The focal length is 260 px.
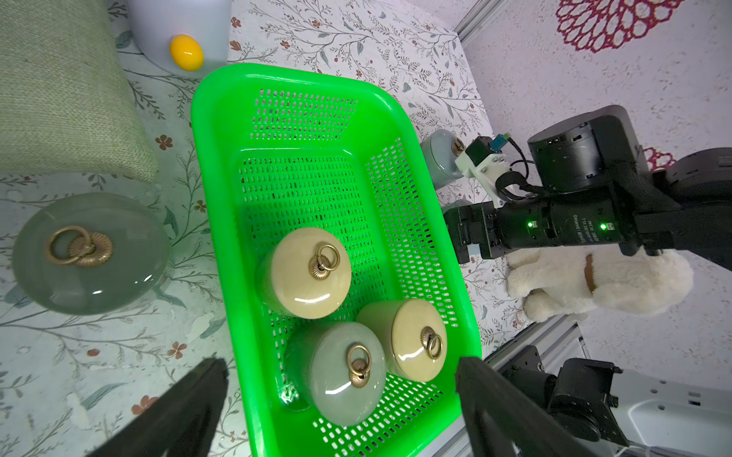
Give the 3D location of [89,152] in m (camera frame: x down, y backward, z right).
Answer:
(-0.052, -0.191, -0.195)

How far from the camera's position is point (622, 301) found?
0.394 metres

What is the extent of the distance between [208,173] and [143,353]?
0.167 m

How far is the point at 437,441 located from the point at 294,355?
25.7 centimetres

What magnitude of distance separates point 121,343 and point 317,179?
26.3cm

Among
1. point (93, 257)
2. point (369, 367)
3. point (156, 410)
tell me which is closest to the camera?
point (156, 410)

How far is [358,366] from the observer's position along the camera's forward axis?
223mm

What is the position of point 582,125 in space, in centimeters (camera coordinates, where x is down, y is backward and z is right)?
(-8.4, -22.8, 20.7)

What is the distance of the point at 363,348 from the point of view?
0.231m

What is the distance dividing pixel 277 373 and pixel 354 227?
19.5 cm

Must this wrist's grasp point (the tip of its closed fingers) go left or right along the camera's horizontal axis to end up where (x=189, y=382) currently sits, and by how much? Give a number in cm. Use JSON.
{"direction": "left", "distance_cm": 4.8}

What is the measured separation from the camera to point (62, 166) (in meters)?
0.192

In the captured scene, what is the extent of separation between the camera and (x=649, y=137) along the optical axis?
496mm

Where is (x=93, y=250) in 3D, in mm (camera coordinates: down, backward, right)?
(15, -163, -164)

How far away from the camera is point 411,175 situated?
0.346m

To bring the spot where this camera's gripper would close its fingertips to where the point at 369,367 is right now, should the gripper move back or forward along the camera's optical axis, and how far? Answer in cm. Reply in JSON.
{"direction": "forward", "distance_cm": 12.8}

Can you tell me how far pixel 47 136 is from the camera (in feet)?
0.578

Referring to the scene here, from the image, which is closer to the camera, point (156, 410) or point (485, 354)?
point (156, 410)

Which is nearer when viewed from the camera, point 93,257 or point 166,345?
point 93,257

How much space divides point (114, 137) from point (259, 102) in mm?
131

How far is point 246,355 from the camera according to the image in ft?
0.611

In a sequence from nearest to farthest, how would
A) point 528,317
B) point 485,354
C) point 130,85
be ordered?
point 130,85 → point 485,354 → point 528,317

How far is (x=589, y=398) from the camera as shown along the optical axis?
0.331 meters

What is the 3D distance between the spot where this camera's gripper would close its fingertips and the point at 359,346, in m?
0.144

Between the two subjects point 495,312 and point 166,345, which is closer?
point 166,345

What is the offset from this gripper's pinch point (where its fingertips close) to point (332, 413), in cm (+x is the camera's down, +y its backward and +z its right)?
(9.4, -11.5, -1.4)

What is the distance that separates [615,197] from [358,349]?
0.263 metres
